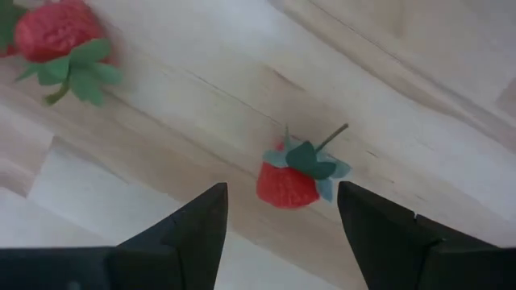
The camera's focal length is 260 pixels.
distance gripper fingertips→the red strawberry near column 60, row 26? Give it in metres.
Roughly 0.110 metres.

